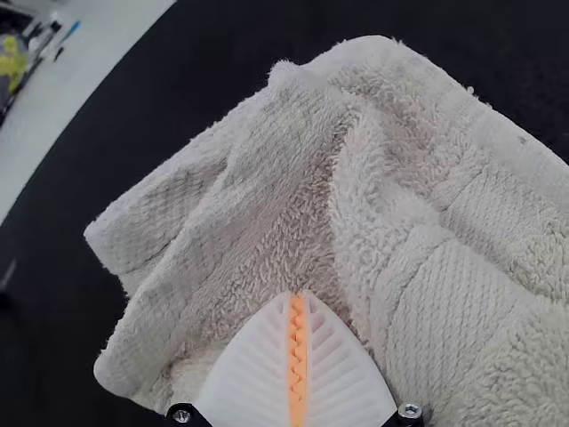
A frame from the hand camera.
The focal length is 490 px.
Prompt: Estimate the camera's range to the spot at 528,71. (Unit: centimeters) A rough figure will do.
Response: Somewhere near 14 centimeters.

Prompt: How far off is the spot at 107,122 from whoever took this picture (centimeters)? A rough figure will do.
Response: Somewhere near 33 centimeters.

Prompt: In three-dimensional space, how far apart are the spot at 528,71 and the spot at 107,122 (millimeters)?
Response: Around 284 millimeters, point to point.

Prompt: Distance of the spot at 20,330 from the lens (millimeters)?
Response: Its depth is about 264 millimeters.

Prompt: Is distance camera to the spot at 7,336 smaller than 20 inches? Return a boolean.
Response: true

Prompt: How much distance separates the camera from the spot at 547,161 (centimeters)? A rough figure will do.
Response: About 12 centimeters.

